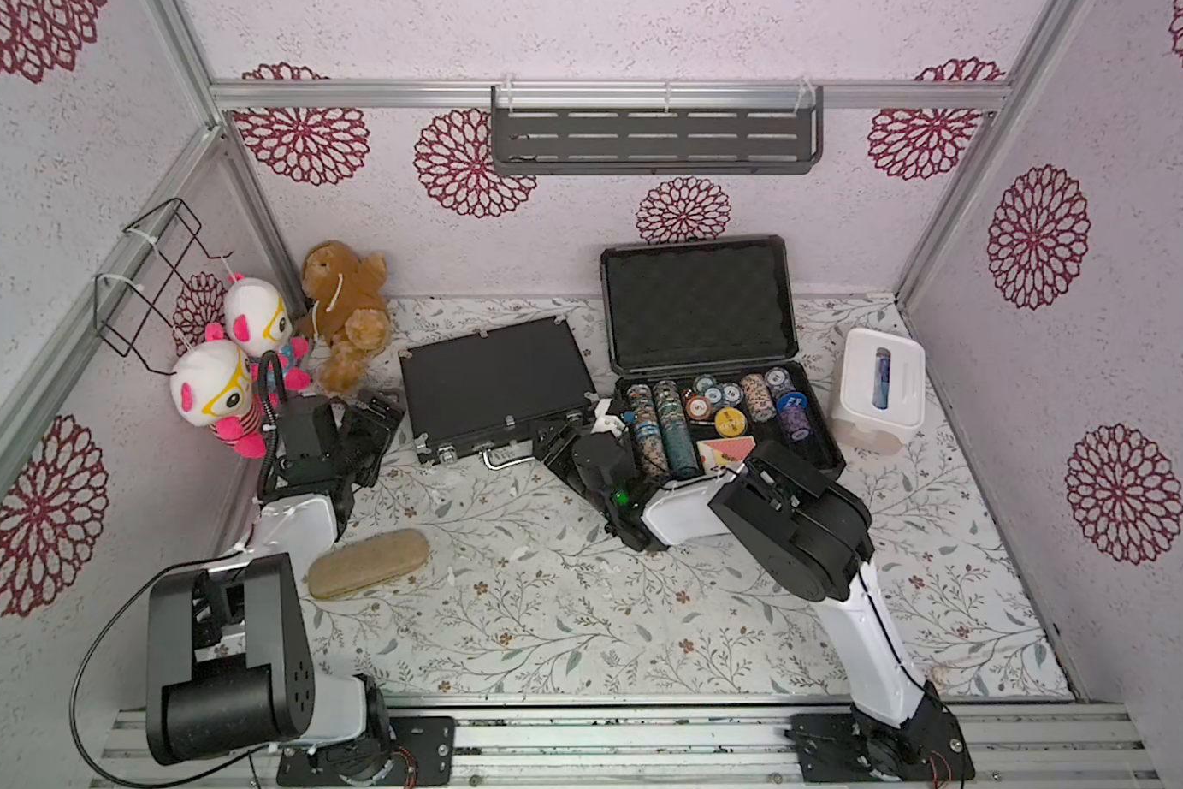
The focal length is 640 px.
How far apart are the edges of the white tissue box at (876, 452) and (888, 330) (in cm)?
21.2
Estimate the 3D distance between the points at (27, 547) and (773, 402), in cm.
97.6
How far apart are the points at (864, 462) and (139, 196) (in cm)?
110.8
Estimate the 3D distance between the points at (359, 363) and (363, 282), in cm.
15.3
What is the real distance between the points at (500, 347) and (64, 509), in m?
0.617
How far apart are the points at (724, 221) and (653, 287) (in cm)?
20.1
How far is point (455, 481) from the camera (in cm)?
99.5
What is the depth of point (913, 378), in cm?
101.3
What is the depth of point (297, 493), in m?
0.667
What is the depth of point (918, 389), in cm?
99.6
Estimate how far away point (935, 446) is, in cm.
103.0
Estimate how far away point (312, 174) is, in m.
1.067
